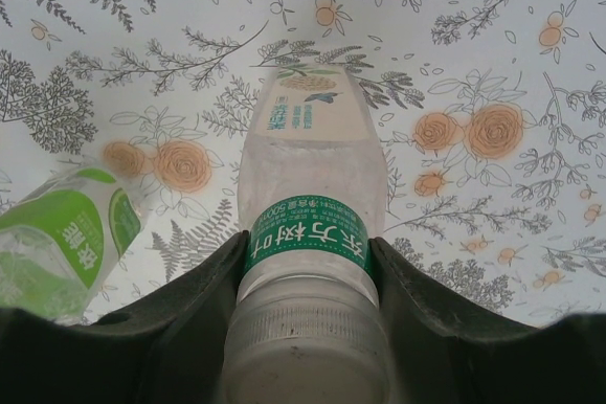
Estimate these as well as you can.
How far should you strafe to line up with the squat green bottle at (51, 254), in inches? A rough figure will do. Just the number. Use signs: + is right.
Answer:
-5
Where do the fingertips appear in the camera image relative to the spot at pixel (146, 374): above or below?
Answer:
above
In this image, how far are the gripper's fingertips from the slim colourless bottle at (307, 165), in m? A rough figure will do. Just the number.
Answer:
0.03
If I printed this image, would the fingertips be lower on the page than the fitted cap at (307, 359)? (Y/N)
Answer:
N
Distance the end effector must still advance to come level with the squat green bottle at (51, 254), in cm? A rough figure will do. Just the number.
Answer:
2
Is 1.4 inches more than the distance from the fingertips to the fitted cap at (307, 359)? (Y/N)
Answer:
N
